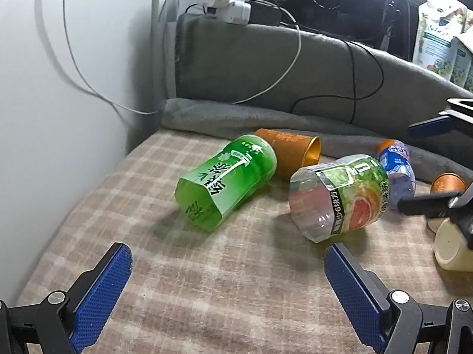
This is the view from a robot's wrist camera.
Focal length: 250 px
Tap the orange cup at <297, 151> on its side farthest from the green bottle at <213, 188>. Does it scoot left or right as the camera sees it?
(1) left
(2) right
1
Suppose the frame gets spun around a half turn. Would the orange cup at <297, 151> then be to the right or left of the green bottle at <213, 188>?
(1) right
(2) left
2
